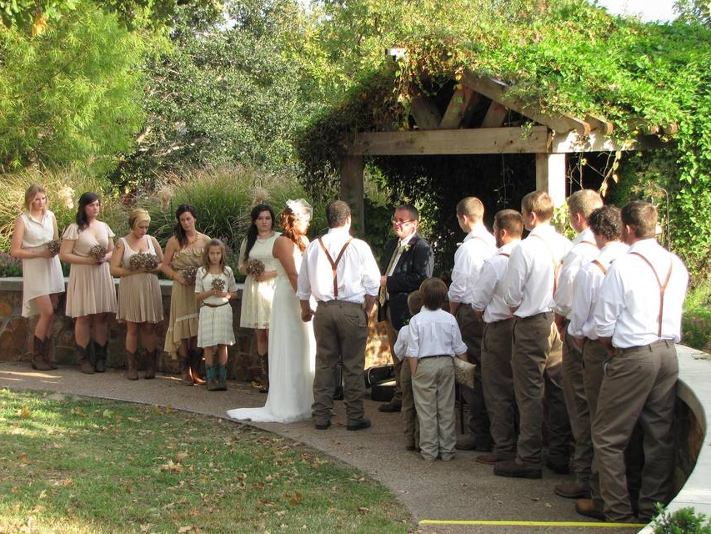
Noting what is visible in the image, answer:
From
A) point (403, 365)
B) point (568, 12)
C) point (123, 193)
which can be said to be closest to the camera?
point (403, 365)

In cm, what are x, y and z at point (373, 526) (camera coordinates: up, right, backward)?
(-157, 11, -570)

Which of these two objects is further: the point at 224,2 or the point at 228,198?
the point at 224,2

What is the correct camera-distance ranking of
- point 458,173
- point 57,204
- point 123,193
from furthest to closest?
point 123,193 → point 57,204 → point 458,173

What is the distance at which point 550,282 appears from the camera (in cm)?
656

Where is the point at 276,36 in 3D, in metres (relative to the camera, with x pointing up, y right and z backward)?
(6.91, -2.38, -28.10)

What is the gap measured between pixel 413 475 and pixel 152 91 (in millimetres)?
20539

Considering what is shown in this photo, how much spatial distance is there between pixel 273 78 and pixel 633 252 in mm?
22418

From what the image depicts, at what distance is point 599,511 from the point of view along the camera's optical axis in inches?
229

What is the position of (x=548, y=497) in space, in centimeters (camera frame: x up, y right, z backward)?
(-155, 130, -631)

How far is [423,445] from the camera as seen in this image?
7.31 m

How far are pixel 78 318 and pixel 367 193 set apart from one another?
5.90m

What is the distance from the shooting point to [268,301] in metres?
9.65

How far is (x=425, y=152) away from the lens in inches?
420

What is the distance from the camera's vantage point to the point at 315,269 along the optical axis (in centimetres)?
810

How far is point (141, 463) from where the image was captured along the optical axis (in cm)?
703

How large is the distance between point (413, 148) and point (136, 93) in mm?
12793

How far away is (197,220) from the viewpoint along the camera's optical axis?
14676mm

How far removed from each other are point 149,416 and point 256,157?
17.6 metres

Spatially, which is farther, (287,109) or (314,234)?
(287,109)

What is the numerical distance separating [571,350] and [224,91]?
2085 cm

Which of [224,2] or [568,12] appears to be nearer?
[568,12]

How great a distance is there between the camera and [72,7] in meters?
12.0
